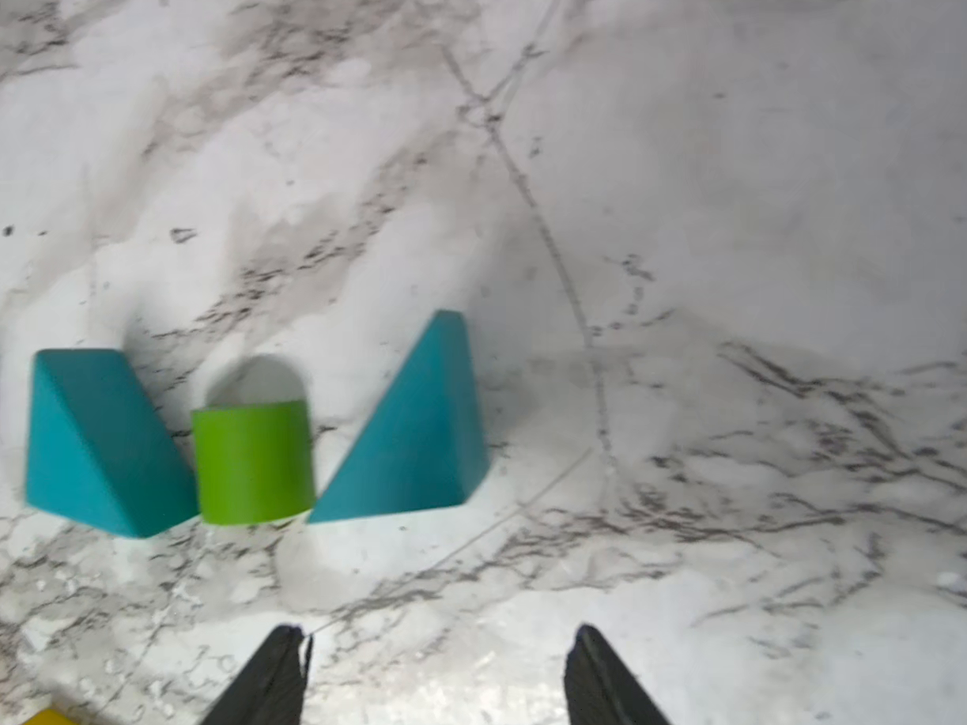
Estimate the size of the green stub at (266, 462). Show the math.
Real span ≈ 3.1 cm
Opposite edges: (197, 468), (311, 459)
Span in pixels = sqrt((311 - 197)^2 + (468 - 459)^2) = 114 px
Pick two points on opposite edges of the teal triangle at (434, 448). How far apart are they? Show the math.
Real span ≈ 3.1 cm
Opposite edges: (374, 411), (482, 478)
Span in pixels = sqrt((482 - 374)^2 + (478 - 411)^2) = 127 px
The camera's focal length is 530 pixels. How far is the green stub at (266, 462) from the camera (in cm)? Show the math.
Distance = focal length * real span / span in pixels = 530 * 3.1 / 114 = 14.4 cm
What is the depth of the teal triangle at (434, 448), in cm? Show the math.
Distance = focal length * real span / span in pixels = 530 * 3.1 / 127 = 12.9 cm
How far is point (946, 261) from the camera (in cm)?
11.5
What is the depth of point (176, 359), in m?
0.17
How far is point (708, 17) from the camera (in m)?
0.13
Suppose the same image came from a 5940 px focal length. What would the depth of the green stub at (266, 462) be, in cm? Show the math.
Distance = focal length * real span / span in pixels = 5940 * 3.1 / 114 = 161.5 cm
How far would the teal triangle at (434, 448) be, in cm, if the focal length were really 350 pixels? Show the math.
Distance = focal length * real span / span in pixels = 350 * 3.1 / 127 = 8.5 cm
